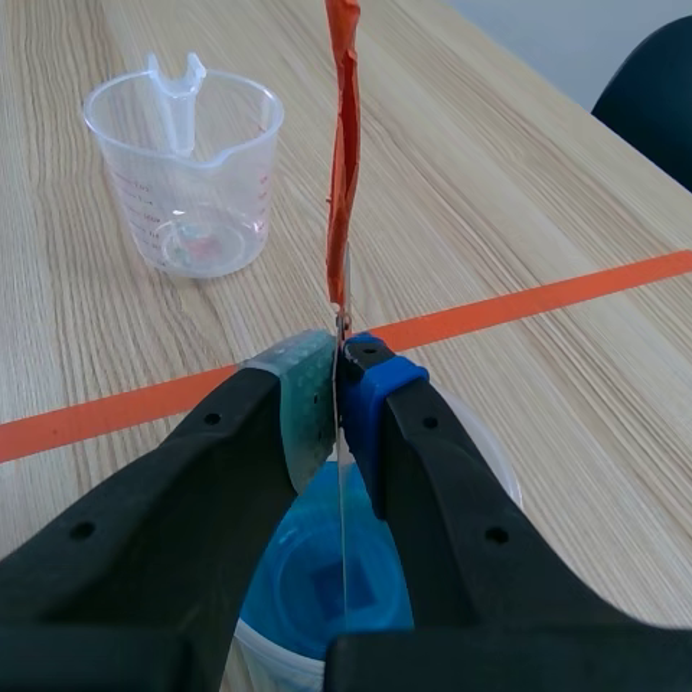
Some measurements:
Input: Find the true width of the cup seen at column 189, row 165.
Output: My estimate is 8.7 cm.
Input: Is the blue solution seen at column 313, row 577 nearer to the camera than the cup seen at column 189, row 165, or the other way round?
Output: That would be the blue solution.
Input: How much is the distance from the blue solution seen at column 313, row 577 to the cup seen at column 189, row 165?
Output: 18.6 cm or so.
